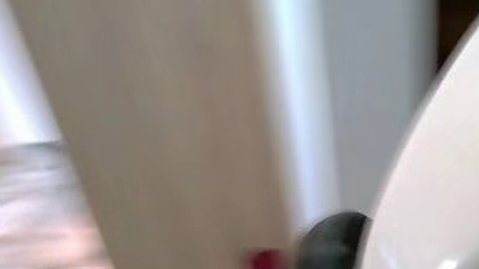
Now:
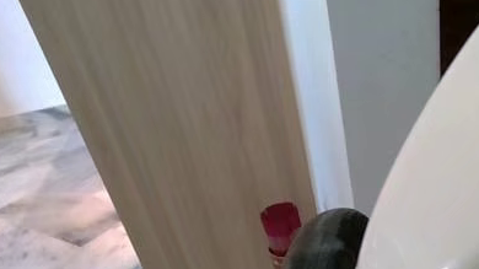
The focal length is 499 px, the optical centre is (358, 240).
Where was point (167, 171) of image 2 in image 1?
[157, 212]
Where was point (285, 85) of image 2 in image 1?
[278, 131]
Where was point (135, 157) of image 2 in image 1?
[125, 198]
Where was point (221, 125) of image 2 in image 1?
[213, 169]
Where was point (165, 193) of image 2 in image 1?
[153, 234]
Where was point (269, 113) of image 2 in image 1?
[262, 158]
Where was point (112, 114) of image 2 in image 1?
[104, 156]
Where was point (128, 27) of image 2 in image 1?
[125, 72]
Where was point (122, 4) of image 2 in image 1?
[120, 50]
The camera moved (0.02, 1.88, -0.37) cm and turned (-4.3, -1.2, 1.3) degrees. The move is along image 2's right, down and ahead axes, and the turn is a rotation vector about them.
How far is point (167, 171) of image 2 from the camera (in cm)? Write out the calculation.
Same point in image 1: (157, 212)
Lens distortion: small
With the camera's turn undone = (157, 212) rotated by (4.3, 1.2, -1.3) degrees = (167, 179)
Disparity in y = 179 - 171 = 8 px, too small to triangulate
Depth by eye ≈ 108.3 cm
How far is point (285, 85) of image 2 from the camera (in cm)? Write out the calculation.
Same point in image 1: (278, 131)
Lens distortion: small
With the camera's turn undone = (278, 131) rotated by (4.3, 1.2, -1.3) degrees = (284, 93)
Disparity in y = 93 - 85 = 8 px, too small to triangulate
Depth by eye ≈ 104.3 cm
